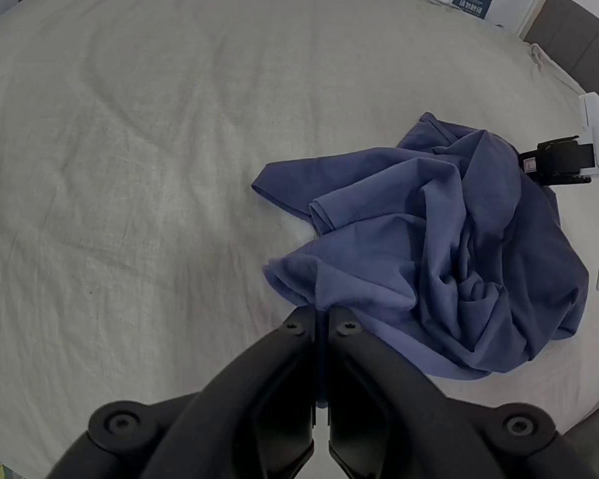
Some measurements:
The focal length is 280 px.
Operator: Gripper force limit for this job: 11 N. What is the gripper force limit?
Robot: The gripper force limit is 11 N.
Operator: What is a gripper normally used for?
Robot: Grasping and holding objects.
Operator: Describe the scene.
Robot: A crumpled blue cloth lies on a surface covered with a pale, wrinkled sheet. A black gripper in the foreground is closed at the cloth's near edge. Another black gripper reaches in from the right and touches the cloth.
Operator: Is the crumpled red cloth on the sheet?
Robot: The crumpled cloth on the sheet is blue, not red.
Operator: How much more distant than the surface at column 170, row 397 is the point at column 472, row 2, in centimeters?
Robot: Close to 52.2 centimeters.
